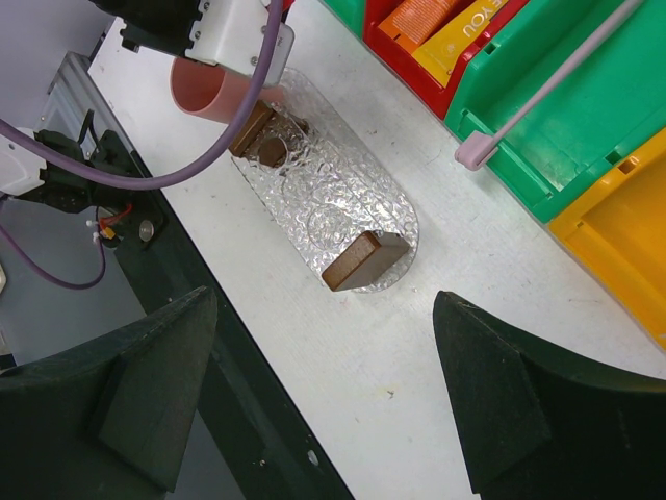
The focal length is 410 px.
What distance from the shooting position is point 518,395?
84mm

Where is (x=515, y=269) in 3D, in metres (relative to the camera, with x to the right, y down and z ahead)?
(0.159, 0.018, 0.350)

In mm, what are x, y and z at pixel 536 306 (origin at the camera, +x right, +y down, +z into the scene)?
(173, 49, 342)

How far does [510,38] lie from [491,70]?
0.084 ft

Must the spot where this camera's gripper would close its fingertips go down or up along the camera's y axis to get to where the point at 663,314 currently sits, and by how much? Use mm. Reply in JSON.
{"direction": "down", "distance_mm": 24}

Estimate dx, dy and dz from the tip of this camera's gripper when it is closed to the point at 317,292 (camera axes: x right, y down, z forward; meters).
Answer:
(-0.011, 0.029, 0.299)

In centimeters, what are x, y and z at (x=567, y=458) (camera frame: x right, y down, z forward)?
(4.0, 3.5, 6.8)

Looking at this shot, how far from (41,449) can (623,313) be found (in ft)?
1.21

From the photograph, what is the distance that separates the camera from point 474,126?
1.066 feet

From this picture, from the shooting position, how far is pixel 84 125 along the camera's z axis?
63.7 centimetres

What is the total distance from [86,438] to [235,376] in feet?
1.50

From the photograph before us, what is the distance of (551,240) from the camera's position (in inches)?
13.28

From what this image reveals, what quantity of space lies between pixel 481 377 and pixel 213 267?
0.46 m

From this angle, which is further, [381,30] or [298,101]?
[298,101]

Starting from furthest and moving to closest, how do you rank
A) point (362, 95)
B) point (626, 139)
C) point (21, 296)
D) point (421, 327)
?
point (21, 296), point (362, 95), point (421, 327), point (626, 139)

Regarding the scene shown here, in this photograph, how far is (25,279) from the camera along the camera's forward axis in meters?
0.77

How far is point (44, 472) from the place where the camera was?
0.209ft

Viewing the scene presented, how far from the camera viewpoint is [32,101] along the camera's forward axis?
72.3 centimetres

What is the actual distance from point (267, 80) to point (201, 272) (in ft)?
1.06

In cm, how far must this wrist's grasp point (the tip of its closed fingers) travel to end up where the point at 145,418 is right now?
7.1

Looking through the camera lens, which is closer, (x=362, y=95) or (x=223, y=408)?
(x=362, y=95)

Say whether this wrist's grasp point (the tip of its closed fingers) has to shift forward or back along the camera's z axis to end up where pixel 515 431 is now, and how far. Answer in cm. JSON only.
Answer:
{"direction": "back", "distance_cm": 6.4}

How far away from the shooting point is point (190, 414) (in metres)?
0.12

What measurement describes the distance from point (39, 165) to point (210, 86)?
0.21m

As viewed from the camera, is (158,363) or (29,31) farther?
(29,31)

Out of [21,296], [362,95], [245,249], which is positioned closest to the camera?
[362,95]

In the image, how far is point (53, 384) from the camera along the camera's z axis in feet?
0.21
